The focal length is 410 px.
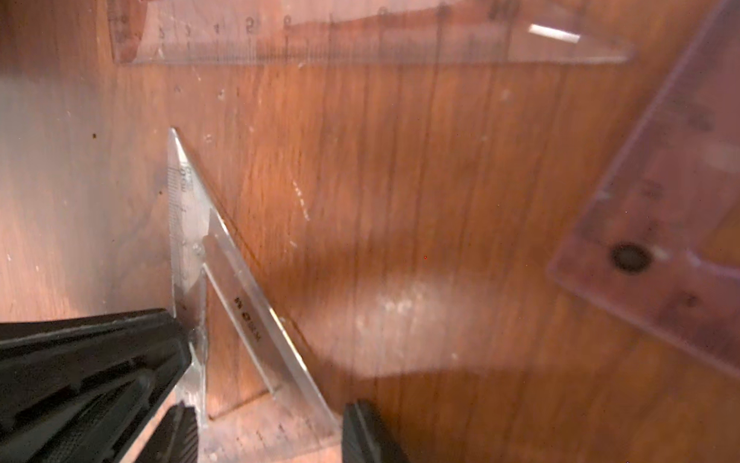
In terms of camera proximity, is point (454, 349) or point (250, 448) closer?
point (454, 349)

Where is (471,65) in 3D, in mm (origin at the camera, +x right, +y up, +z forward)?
(16, 25, 69)

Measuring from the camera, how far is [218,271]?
0.350 ft

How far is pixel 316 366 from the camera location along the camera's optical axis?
3.94 inches

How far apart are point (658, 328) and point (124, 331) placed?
0.356 ft

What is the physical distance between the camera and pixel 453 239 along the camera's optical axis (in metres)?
0.08

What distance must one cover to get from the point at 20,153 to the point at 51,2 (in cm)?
6.6

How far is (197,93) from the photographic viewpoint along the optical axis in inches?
3.70

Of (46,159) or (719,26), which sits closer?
(719,26)

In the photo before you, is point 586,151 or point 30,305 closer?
point 586,151

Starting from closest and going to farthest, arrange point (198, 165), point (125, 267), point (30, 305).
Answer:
point (198, 165) → point (125, 267) → point (30, 305)

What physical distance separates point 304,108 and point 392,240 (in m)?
0.03

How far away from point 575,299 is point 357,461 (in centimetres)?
5.0

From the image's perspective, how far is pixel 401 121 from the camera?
76mm

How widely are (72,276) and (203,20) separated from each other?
120 mm

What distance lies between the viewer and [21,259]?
164 mm

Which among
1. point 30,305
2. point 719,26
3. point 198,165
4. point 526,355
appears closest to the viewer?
point 719,26

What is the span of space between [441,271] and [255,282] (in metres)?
0.05

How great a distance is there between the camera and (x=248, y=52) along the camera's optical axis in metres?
0.09

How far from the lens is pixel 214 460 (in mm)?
129

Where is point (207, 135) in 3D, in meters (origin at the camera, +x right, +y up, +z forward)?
(-0.042, 0.023, 0.096)

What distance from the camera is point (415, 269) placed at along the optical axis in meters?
0.08

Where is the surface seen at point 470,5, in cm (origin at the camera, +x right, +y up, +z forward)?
(1.5, 3.3, 6.7)
